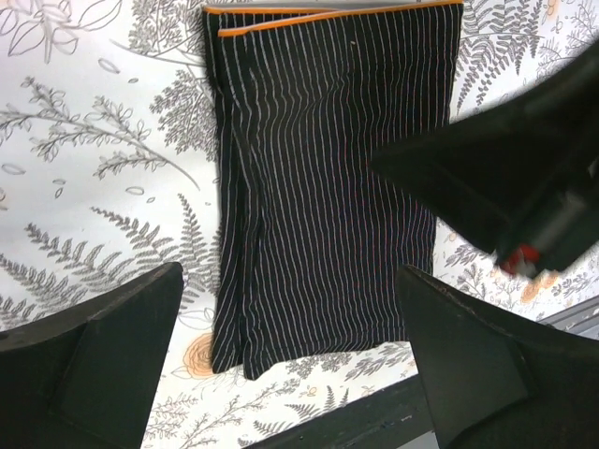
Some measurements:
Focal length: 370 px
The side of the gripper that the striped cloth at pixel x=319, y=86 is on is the right.
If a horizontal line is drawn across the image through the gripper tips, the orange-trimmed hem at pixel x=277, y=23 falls above it.
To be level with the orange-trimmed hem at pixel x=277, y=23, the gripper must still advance 10.6 centimetres.
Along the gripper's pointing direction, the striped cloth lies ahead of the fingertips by 10.9 centimetres.
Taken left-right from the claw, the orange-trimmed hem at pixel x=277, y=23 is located 0.6 centimetres to the left.
